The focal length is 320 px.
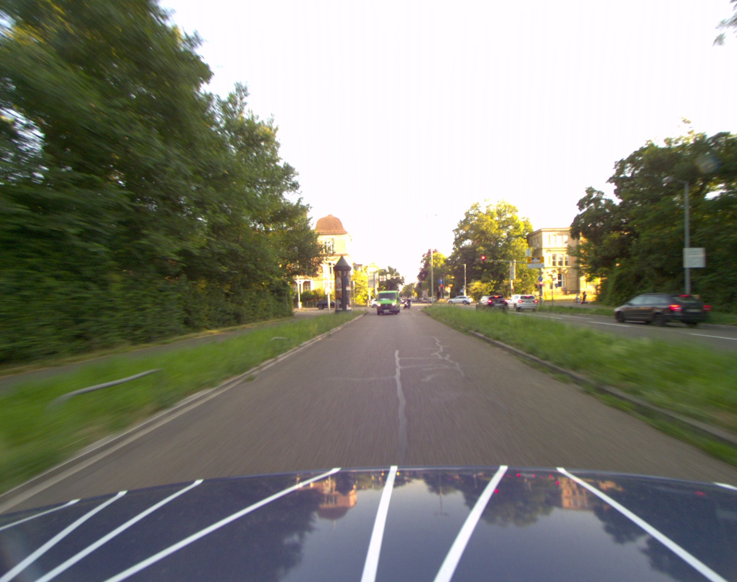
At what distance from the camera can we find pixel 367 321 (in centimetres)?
2375

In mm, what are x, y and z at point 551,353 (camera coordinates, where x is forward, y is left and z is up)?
(7477, -4485, -1517)

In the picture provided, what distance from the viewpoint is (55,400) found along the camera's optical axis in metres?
4.64

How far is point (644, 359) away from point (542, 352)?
2120mm

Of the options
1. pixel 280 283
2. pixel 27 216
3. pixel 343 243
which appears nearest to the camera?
pixel 27 216

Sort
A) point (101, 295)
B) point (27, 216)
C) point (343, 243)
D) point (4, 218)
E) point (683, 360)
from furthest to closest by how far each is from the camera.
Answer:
point (343, 243)
point (101, 295)
point (27, 216)
point (4, 218)
point (683, 360)

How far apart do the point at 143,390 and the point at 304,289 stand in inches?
2579

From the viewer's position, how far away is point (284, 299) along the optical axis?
25.6 meters

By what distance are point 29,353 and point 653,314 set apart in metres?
21.6

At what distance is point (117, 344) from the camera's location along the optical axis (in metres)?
10.2

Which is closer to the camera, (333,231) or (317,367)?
(317,367)

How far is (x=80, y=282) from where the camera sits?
9.35 meters

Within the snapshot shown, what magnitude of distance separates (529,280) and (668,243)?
150 ft

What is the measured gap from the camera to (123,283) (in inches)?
421

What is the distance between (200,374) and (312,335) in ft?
23.2

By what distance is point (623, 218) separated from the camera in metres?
22.5

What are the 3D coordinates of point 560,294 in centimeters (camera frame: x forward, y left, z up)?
(6469, -4049, -83)

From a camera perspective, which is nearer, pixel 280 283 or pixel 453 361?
pixel 453 361

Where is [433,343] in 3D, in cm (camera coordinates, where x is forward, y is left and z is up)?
(1136, -236, -189)

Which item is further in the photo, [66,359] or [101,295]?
[101,295]

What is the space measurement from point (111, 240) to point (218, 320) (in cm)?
658

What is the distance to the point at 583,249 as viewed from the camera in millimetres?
36179

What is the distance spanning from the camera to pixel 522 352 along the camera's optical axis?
8142 millimetres
